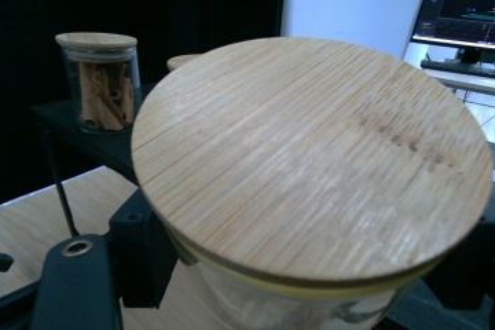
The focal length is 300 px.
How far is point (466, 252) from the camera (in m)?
0.07
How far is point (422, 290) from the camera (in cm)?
15.3
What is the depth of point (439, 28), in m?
1.44
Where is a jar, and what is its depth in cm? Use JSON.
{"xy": [311, 158], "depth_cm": 4.5}
